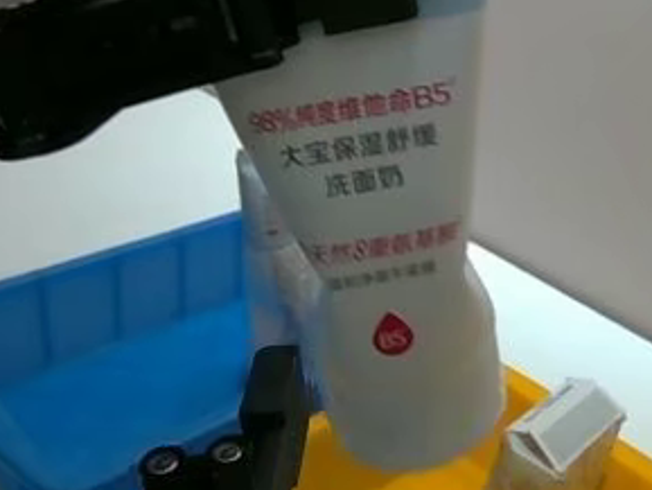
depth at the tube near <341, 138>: 0.15 m
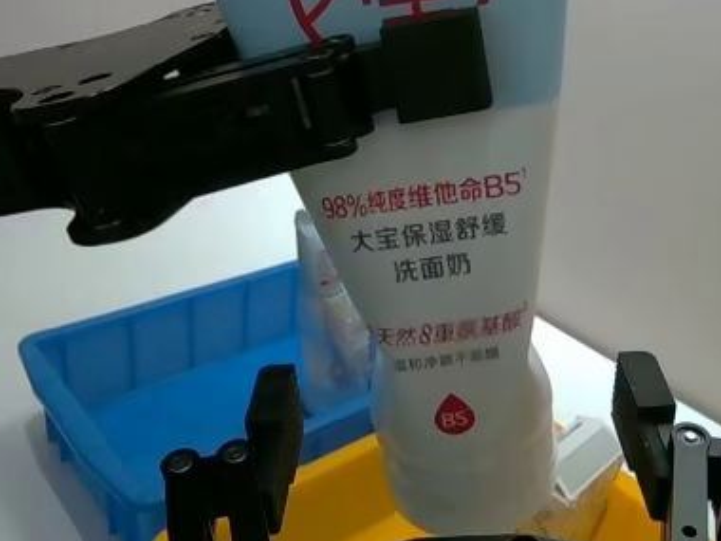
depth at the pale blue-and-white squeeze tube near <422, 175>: 0.12 m
